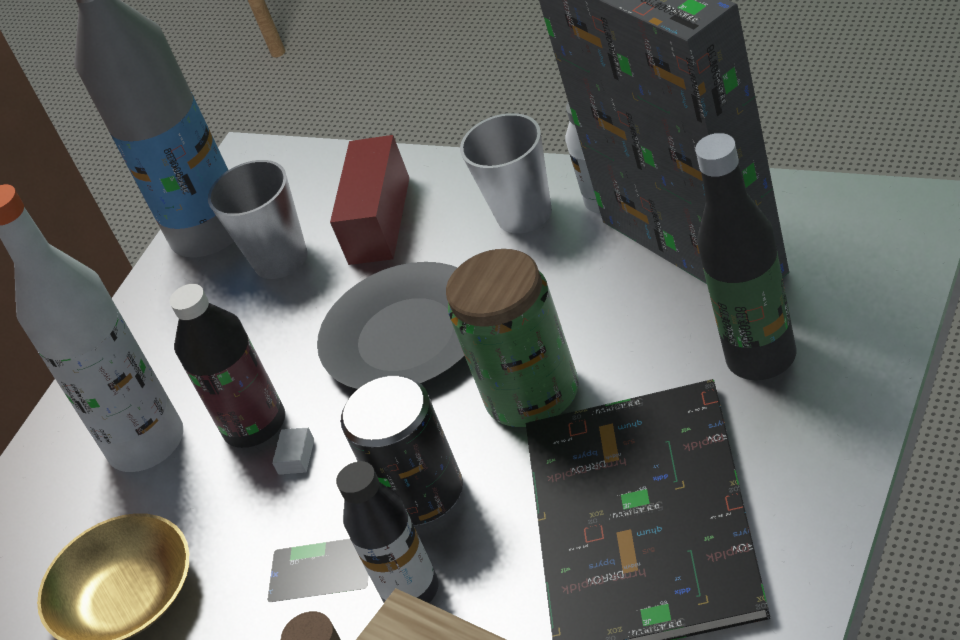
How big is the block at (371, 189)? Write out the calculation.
Actual span ≈ 13.3 cm
Endpoints: (357, 263), (382, 136)
Apparent span = √((382 − 357)² + (263 − 136)²) = 129 px
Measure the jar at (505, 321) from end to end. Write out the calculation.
Actual span ≈ 14.9 cm
Endpoints: (481, 252), (540, 418)
Apparent span = √((540 − 481)² + (418 − 252)²) = 176 px
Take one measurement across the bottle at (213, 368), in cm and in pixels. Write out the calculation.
Actual span ≈ 6.0 cm
Endpoints: (191, 380), (253, 348)
Apparent span = √((253 − 191)² + (380 − 348)²) = 70 px
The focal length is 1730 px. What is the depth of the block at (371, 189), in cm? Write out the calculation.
Depth = focal length × actual span ÷ apparent span = 1730 × 13.3 ÷ 129 = 178.4 cm
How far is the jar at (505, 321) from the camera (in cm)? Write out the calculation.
Depth = focal length × actual span ÷ apparent span = 1730 × 14.9 ÷ 176 = 146.5 cm
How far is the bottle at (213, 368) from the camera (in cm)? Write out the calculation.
Depth = focal length × actual span ÷ apparent span = 1730 × 6.0 ÷ 70 = 148.3 cm
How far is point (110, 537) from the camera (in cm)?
148.4
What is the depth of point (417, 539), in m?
1.337
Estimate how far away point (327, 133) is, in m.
2.981
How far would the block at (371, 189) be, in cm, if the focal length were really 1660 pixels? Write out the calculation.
Depth = focal length × actual span ÷ apparent span = 1660 × 13.3 ÷ 129 = 171.1 cm
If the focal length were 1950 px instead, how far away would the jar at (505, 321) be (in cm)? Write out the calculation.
Depth = focal length × actual span ÷ apparent span = 1950 × 14.9 ÷ 176 = 165.1 cm
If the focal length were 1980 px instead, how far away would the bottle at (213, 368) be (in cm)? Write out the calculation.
Depth = focal length × actual span ÷ apparent span = 1980 × 6.0 ÷ 70 = 169.7 cm
